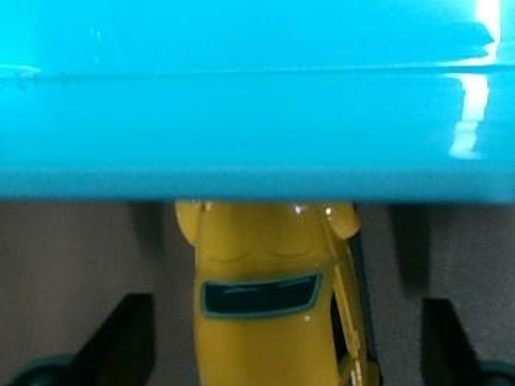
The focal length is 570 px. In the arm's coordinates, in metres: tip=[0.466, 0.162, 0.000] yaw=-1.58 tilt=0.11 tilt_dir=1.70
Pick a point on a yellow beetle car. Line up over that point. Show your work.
Yellow beetle car: at (283, 345)
Where the gripper would land: (288, 338)
Error right in the picture: about 0.004 m
Error up in the picture: about 0.012 m
Picture right, in the arm's axes = (cos(yaw), sin(yaw)) = (cos(-1.58), sin(-1.58)) = (-0.009, -1.000)
Picture up, in the arm's axes = (-sin(yaw), cos(yaw)) = (1.000, -0.009)
Move = error right * picture right + error up * picture up = 0.004 * (-0.009, -1.000) + 0.012 * (1.000, -0.009) = (0.012, -0.004) m
New position = tip + move = (0.466, 0.162) + (0.012, -0.004) = (0.478, 0.158) m
Length of the move = sqrt(0.012^2 + (-0.004)^2) = 0.013 m
Lined up before the move (within 0.02 m)? 0.013 < 0.02, so yes
